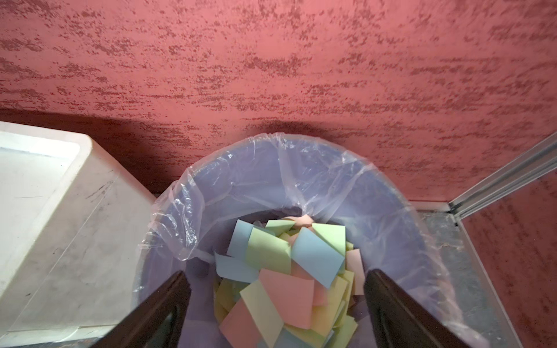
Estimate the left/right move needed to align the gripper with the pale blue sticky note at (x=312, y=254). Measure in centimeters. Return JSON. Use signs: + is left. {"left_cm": -5.2}
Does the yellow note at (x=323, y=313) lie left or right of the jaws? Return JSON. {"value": "right"}
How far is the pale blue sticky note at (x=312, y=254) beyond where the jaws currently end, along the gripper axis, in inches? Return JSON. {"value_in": 5.5}
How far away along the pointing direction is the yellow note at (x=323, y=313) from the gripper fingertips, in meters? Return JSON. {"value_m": 0.080}
